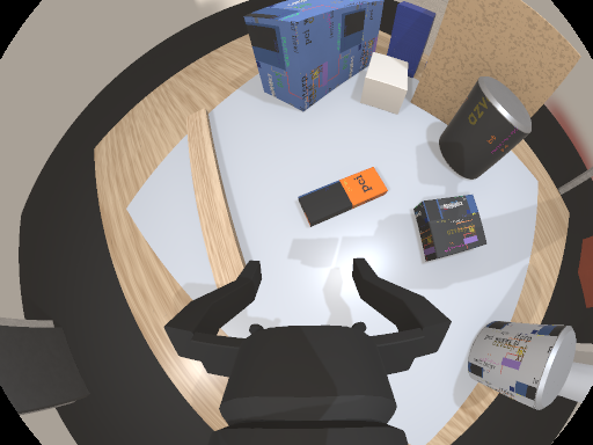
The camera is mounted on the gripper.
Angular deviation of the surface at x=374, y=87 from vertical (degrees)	0 deg
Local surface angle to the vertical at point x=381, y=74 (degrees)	89 deg
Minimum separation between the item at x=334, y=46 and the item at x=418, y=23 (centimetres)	1.9 cm
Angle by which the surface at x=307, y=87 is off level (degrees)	90 deg
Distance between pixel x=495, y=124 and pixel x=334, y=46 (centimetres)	18.8 cm
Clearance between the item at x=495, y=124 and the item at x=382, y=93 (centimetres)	6.3 cm
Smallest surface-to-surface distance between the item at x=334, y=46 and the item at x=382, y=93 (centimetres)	1.4 cm
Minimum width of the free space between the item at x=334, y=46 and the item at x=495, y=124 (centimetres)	15.3 cm
